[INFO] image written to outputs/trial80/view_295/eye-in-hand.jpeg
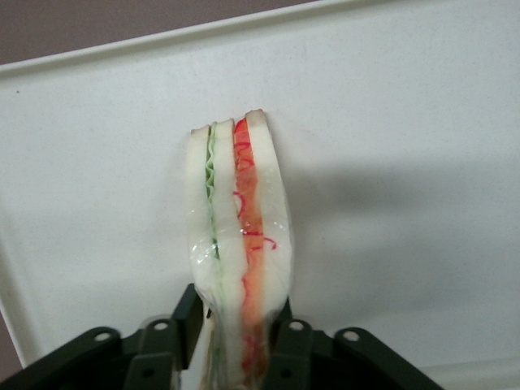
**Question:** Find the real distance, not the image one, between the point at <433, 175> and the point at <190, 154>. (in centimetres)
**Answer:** Roughly 14.9 cm.

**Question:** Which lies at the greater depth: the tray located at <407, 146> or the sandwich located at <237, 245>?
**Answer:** The tray.

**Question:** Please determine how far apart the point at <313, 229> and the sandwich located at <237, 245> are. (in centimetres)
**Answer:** Roughly 8.6 cm.

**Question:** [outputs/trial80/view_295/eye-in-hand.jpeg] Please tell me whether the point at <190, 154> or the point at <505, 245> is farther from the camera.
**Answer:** The point at <505, 245>.

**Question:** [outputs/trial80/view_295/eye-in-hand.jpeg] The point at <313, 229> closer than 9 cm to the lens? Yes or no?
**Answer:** No.

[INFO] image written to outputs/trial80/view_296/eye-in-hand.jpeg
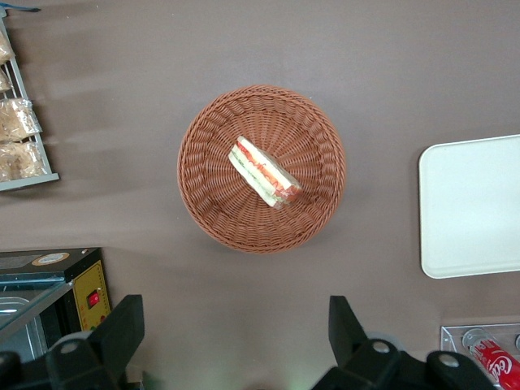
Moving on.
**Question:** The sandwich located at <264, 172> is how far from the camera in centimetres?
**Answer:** Roughly 49.9 cm.

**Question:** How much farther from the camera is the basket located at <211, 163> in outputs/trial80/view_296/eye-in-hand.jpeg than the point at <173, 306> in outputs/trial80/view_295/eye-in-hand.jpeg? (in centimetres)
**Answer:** 36.4 cm.

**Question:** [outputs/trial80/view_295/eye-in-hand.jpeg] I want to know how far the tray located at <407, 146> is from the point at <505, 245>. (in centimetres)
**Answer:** Roughly 9.5 cm.

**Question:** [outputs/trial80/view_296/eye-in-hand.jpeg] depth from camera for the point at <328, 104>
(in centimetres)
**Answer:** Roughly 57.2 cm.

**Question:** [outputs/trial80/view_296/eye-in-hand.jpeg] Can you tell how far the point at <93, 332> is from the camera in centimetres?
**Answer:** Roughly 11.5 cm.

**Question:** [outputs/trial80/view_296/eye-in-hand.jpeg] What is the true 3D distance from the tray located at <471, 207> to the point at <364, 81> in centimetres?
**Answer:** Roughly 31.6 cm.

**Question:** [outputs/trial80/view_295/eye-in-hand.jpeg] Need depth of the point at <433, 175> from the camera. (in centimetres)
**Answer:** Roughly 19.8 cm.

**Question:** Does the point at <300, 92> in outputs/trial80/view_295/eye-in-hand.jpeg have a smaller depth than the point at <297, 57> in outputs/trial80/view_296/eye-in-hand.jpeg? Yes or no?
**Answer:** Yes.

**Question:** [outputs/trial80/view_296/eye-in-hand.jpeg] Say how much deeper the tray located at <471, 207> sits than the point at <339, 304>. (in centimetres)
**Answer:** Roughly 46.4 cm.

